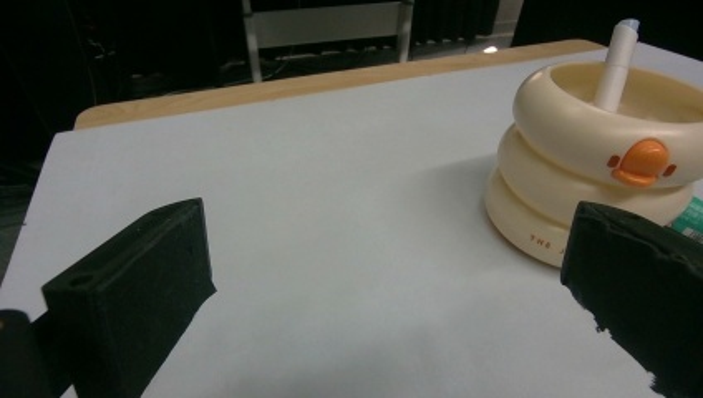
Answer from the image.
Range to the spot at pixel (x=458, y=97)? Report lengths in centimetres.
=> 40.3 cm or so.
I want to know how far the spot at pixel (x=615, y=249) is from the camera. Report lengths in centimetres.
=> It's 7.0 cm away.
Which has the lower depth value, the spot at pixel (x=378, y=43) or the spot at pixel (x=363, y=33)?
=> Pretty sure it's the spot at pixel (x=363, y=33).
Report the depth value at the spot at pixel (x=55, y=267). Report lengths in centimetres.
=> 21.2 cm or so.
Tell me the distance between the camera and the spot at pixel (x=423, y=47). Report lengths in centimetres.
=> I'd estimate 236.1 cm.
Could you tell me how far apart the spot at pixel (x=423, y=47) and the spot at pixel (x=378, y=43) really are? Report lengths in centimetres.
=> Somewhere around 35.5 cm.
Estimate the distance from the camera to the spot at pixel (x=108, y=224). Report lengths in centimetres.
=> I'd estimate 24.1 cm.
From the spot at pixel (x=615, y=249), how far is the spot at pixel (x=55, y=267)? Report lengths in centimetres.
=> It's about 27.1 cm.
